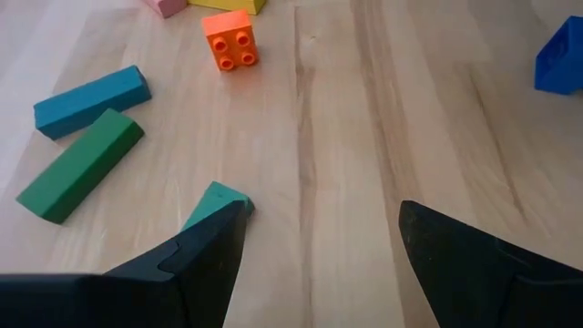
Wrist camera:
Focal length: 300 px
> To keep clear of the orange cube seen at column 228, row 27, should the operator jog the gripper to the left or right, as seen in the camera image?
right
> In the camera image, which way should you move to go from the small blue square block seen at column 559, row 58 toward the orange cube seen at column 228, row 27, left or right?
left
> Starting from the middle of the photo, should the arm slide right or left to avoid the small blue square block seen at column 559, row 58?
left
